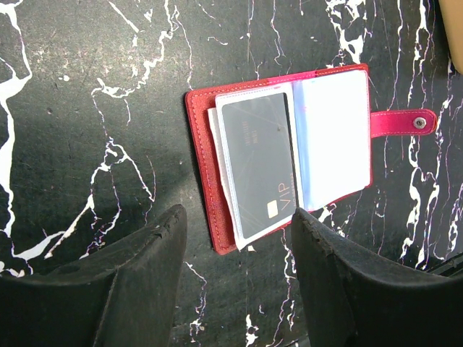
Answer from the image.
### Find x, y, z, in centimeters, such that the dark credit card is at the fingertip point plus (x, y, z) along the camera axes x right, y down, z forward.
[1.0, -5.4, 4.3]

